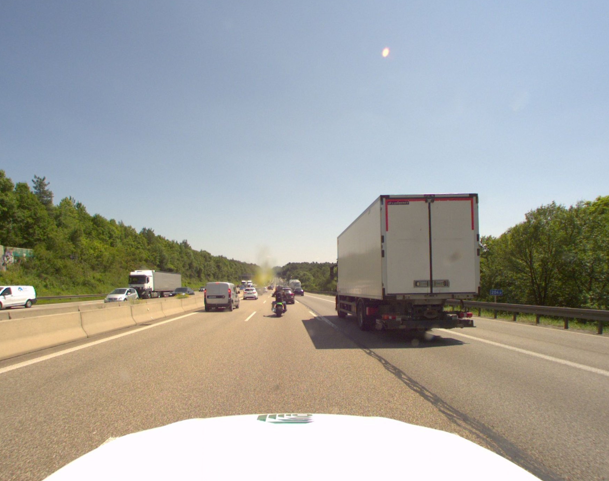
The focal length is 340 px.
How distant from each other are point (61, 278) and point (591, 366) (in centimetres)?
5864

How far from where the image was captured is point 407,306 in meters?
9.69

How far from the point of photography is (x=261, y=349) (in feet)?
26.3

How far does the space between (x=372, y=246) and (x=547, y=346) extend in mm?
4945

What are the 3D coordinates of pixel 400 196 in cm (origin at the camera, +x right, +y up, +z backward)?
(238, 104, -898)

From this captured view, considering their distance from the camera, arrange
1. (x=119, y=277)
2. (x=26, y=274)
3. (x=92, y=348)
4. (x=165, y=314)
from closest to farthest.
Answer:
(x=92, y=348)
(x=165, y=314)
(x=26, y=274)
(x=119, y=277)

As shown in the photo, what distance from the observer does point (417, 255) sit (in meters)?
8.85

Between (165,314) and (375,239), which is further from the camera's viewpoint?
(165,314)

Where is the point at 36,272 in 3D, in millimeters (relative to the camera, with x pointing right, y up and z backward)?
(-36752, -4322, -43833)

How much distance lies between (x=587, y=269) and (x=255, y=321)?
689 inches

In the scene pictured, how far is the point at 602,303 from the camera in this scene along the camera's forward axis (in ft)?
56.8

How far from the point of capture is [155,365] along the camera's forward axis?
6.34 meters

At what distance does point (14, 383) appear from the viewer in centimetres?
495

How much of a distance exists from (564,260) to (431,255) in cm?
1500

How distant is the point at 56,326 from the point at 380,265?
9.01m

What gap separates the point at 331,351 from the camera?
793cm

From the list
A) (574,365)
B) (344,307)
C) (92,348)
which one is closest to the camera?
(574,365)

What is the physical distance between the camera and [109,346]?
8.52m

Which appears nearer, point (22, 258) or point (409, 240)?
point (409, 240)

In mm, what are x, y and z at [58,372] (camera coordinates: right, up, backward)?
(-4594, -2411, -5762)

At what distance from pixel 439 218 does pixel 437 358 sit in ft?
11.4

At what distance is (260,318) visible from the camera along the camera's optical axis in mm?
16615

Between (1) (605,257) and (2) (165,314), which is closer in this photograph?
(2) (165,314)
